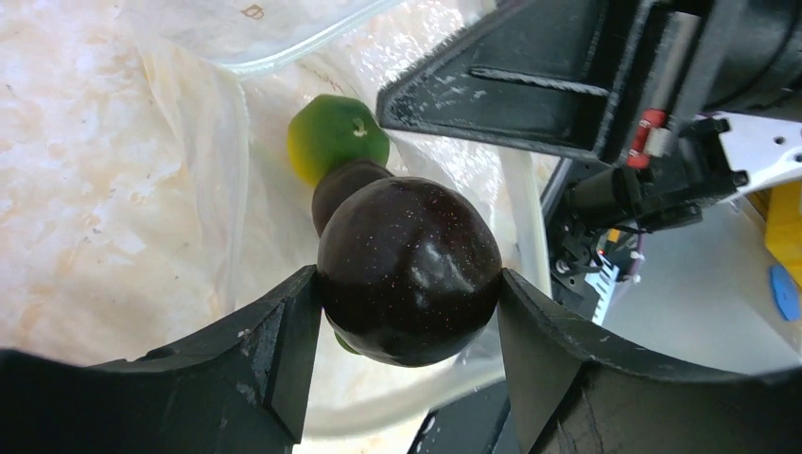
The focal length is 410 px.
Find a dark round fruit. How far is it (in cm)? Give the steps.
Pixel: (408, 253)
Opposite edges: (404, 365), (413, 178)
Span in the image = √((413 − 404)² + (365 − 178)²) = 187 px
True span ≈ 5.9 cm
Depth = focal length × true span ÷ span in the image = 410 × 5.9 ÷ 187 = 12.9 cm
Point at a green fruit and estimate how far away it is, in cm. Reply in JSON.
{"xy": [335, 134], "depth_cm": 25.1}
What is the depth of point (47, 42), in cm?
26.5
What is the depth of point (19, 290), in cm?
22.9
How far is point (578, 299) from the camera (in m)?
0.426
